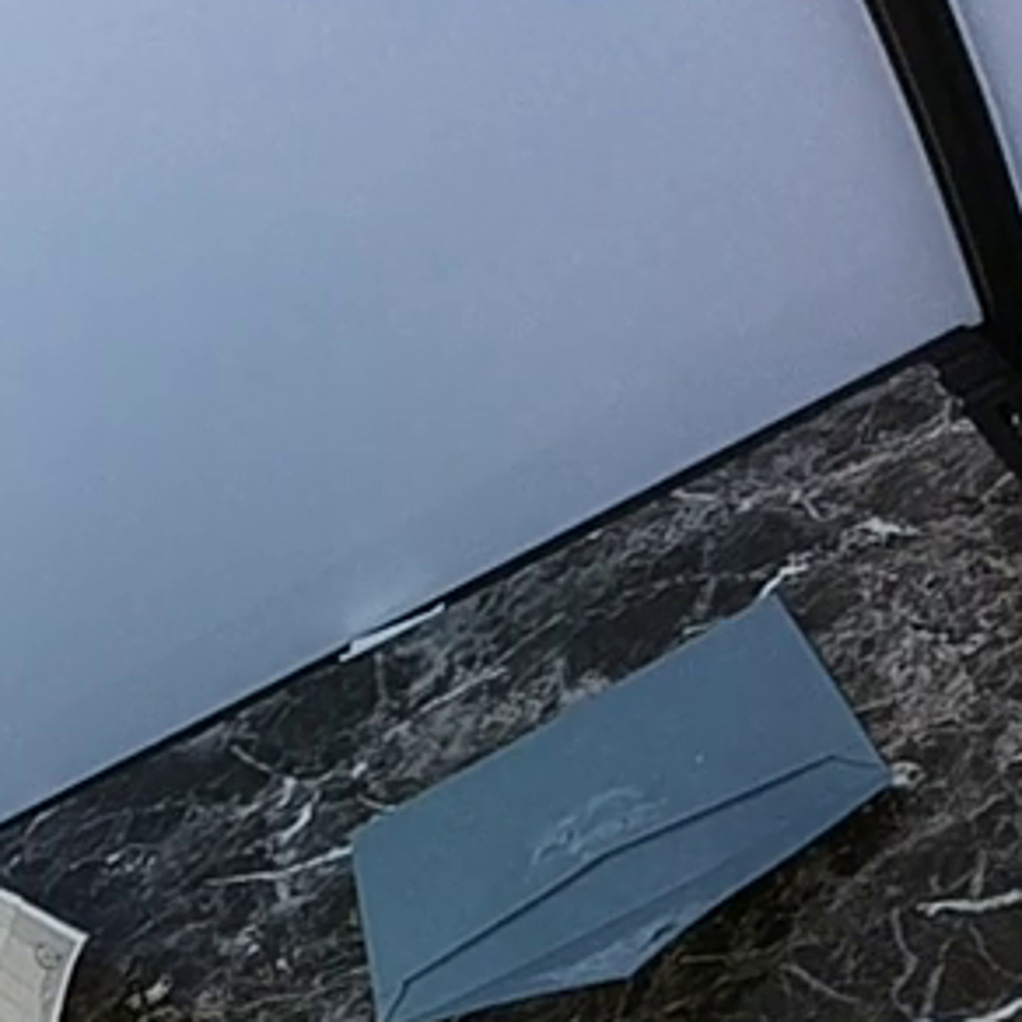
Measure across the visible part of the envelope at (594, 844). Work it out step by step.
Actual size ≈ 21.7 cm
Endpoints: (372, 971), (844, 703)
Apparent size = √((844 - 372)² + (971 - 703)²) = 543 px
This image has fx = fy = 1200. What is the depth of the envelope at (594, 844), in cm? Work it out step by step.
Depth = focal length × actual size / apparent size = 1200 × 21.7 / 543 = 48.0 cm
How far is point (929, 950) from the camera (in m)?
0.350
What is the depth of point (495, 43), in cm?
47.7
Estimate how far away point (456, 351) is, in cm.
57.1
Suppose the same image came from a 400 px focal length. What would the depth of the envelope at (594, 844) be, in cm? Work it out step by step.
Depth = focal length × actual size / apparent size = 400 × 21.7 / 543 = 16.0 cm
